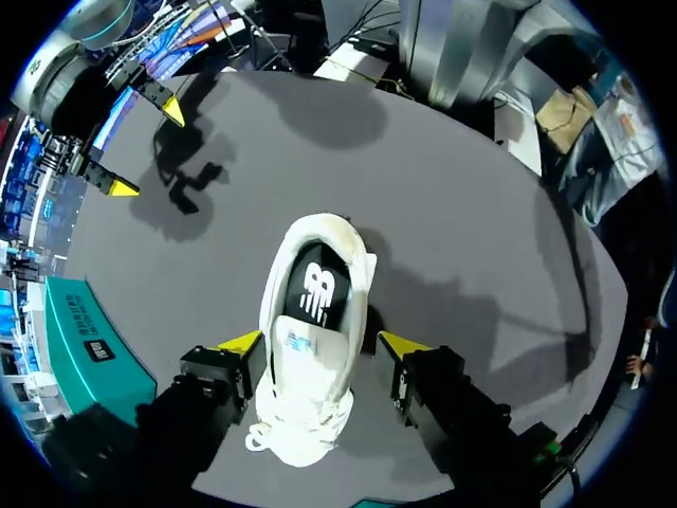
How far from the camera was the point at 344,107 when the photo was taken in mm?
289

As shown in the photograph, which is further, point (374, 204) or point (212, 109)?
point (212, 109)

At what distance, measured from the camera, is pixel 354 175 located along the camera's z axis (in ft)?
0.886

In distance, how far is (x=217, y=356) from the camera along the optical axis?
7.8 centimetres

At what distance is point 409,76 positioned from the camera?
1.666ft

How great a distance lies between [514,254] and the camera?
0.233 meters

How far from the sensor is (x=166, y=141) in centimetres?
32.2

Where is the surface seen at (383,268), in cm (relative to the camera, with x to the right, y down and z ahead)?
(6.0, 1.7, 25.0)

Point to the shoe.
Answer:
(312, 360)

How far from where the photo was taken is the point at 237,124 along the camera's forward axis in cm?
30.4

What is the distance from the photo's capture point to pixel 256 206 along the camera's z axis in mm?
276

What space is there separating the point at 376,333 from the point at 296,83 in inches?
16.22

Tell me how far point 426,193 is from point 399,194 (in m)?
0.037

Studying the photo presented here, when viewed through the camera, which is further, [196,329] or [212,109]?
[212,109]

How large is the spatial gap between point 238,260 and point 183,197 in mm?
155

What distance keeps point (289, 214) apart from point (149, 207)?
0.917ft

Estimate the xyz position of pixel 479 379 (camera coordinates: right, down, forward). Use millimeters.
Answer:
(198, 168, 214)

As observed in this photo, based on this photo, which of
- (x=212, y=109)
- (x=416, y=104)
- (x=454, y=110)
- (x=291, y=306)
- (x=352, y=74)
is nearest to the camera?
(x=291, y=306)
